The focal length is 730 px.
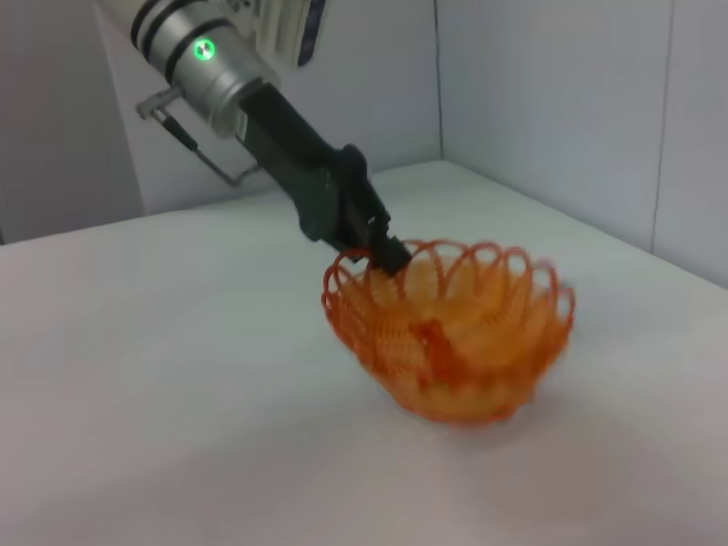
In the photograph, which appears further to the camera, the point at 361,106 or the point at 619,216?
the point at 361,106

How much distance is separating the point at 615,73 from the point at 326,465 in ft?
1.43

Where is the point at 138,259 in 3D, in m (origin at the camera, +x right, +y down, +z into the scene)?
(-0.226, -0.014, 0.741)

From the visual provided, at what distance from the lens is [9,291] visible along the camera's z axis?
695 mm

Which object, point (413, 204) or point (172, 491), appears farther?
point (413, 204)

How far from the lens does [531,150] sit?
2.583 ft

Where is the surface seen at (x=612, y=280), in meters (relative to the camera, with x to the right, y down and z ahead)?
(0.206, 0.006, 0.603)

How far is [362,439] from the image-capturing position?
0.44 m

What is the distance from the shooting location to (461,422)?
0.44 meters

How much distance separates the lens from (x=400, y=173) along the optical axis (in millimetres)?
932

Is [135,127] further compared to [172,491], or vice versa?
[135,127]

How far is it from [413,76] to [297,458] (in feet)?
2.00

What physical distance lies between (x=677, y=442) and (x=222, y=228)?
1.741 feet

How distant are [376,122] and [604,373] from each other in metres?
0.53

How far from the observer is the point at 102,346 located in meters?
0.58

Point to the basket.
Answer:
(450,327)

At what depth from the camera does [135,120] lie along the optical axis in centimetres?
82.5

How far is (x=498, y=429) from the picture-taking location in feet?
1.44
